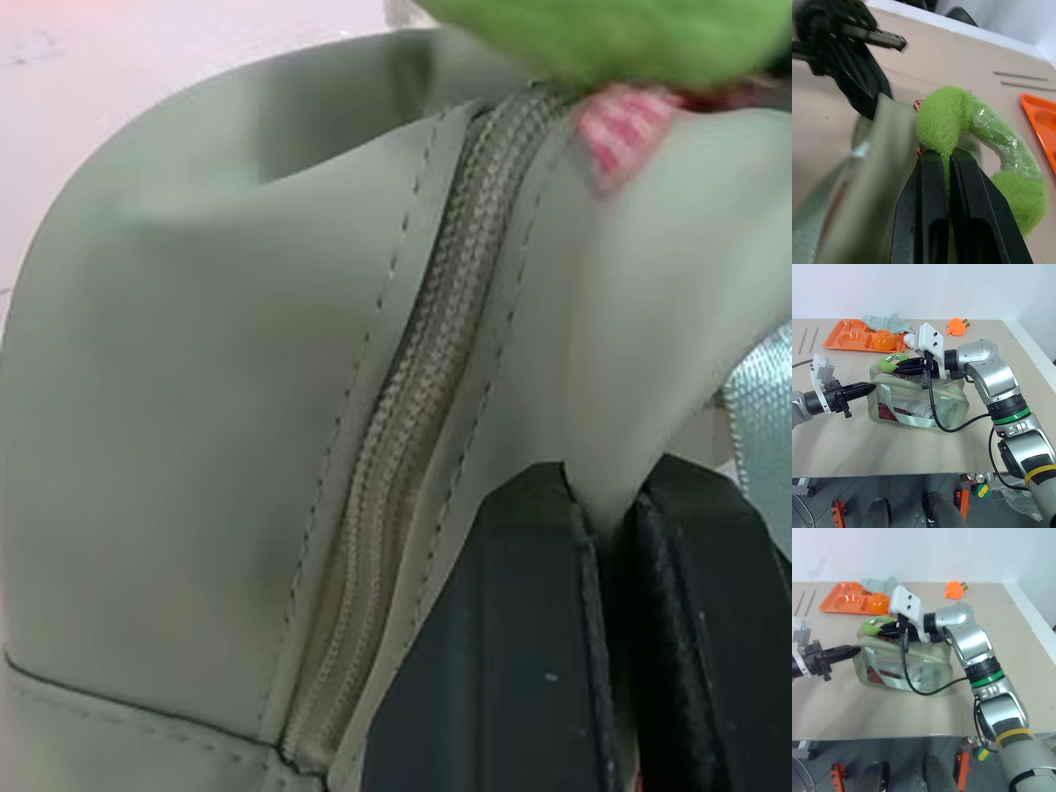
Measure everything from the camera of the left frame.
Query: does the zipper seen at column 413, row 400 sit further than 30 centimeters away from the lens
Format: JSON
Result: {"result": false}
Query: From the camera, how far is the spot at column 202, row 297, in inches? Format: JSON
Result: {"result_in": 4.7}
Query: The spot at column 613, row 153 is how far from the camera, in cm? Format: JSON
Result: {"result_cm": 9.9}
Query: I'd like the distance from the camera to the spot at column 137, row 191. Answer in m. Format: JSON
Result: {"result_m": 0.125}
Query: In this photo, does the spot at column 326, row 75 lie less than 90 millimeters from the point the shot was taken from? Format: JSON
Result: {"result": false}
